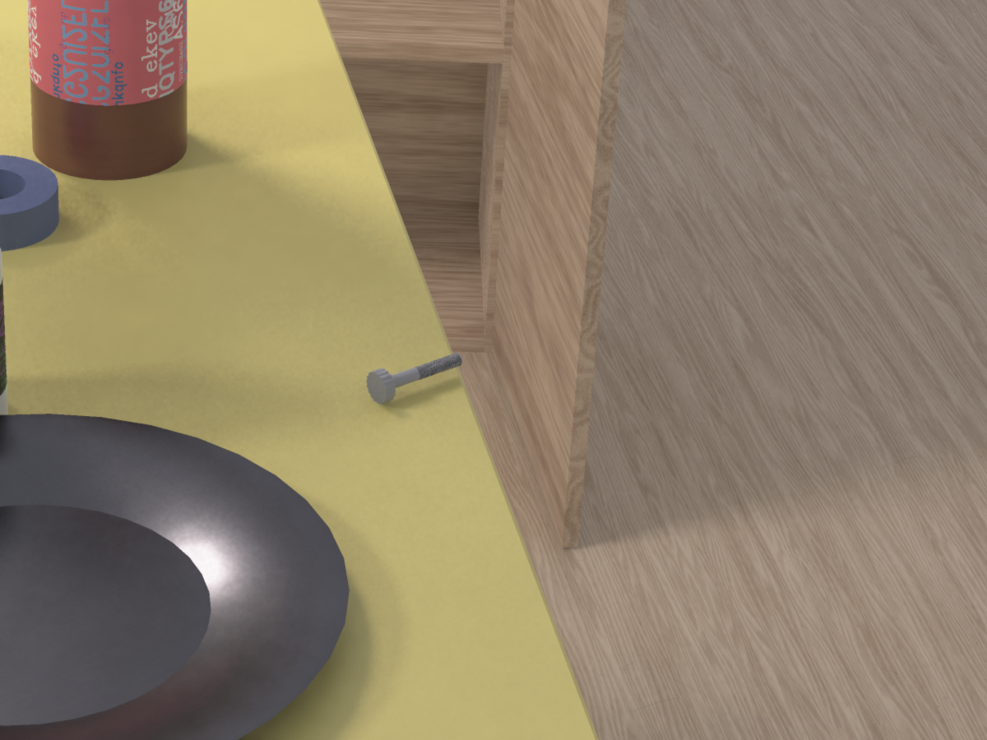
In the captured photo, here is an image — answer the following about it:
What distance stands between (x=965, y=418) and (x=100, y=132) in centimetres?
144.0

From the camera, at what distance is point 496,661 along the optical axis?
99.2cm

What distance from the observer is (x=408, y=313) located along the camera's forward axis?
47.65 inches

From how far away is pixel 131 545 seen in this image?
1.04 meters

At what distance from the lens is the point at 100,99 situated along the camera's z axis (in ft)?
4.21

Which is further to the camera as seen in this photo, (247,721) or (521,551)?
(521,551)

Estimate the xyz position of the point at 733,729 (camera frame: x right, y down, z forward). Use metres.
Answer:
(0.190, 0.286, 2.142)

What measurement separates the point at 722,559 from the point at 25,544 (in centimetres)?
137.0

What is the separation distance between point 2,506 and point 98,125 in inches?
11.49

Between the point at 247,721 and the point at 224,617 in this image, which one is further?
the point at 224,617

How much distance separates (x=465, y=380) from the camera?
8.465 feet

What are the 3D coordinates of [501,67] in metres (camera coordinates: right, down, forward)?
(0.007, -0.279, 2.491)

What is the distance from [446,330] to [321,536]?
160.5 centimetres

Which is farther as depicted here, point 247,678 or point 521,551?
point 521,551

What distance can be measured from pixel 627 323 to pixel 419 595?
66.15 inches

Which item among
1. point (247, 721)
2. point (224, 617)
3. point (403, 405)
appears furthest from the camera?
point (403, 405)

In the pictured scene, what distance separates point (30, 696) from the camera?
95.3cm

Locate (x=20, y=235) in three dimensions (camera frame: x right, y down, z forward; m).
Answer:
(-0.217, -0.062, 1.238)

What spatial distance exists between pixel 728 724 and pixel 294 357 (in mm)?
1053

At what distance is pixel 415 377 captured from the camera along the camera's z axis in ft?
3.77

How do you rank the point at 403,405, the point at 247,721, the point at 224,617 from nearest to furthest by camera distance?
the point at 247,721
the point at 224,617
the point at 403,405

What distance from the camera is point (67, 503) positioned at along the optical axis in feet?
3.47

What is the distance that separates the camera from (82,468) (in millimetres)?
1069
